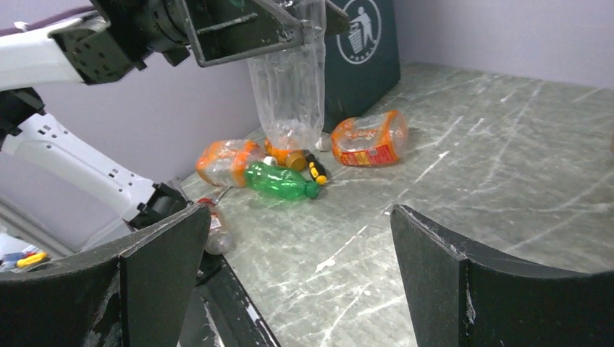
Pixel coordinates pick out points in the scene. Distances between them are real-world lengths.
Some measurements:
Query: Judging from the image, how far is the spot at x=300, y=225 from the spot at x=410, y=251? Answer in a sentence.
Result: The Euclidean distance from the spot at x=300, y=225 to the spot at x=410, y=251 measures 46.1 centimeters.
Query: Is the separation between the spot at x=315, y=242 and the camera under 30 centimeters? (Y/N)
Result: N.
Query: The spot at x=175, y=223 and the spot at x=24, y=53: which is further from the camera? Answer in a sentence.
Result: For the spot at x=175, y=223 versus the spot at x=24, y=53, the deeper object is the spot at x=24, y=53.
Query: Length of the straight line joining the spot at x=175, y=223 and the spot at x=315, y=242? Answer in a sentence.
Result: The direct distance between the spot at x=175, y=223 and the spot at x=315, y=242 works out to 43.4 centimeters.
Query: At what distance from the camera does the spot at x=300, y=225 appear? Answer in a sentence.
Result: Relative to the camera, the spot at x=300, y=225 sits at a depth of 57.3 centimeters.
